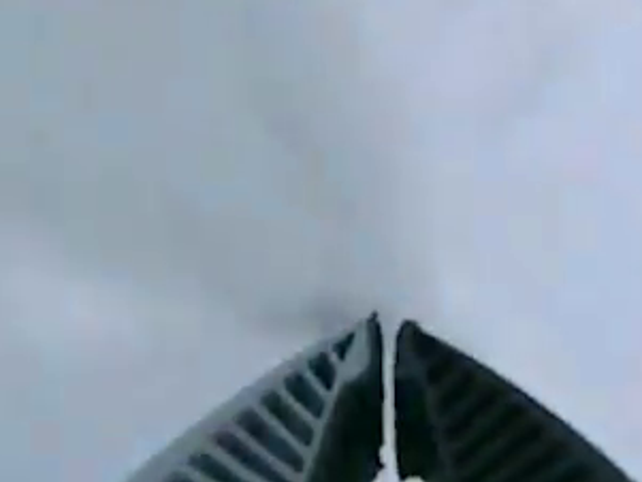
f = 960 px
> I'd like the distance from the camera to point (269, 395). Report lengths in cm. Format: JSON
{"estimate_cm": 11.1}
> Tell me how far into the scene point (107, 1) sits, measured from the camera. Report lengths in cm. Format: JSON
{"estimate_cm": 11.3}
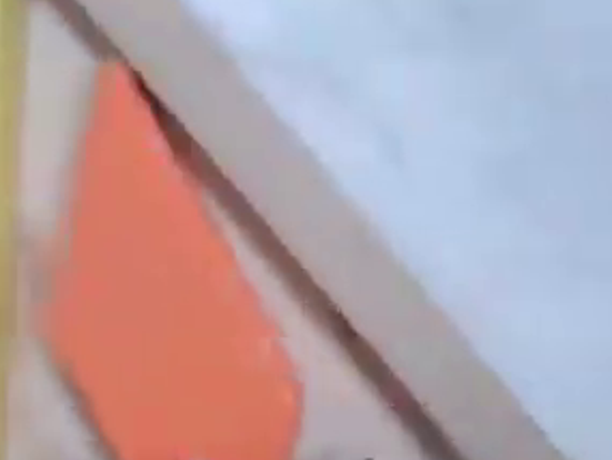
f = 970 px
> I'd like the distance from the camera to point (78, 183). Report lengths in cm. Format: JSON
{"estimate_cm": 12.5}
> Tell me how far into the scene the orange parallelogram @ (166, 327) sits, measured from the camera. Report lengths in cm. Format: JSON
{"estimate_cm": 12.3}
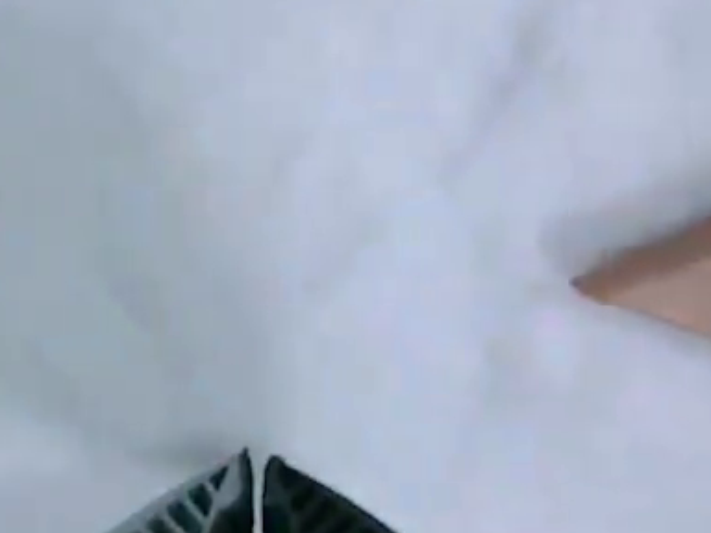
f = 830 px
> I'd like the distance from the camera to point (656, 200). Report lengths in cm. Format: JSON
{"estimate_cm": 11.3}
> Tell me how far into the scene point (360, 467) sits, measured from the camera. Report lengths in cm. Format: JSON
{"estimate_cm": 12.4}
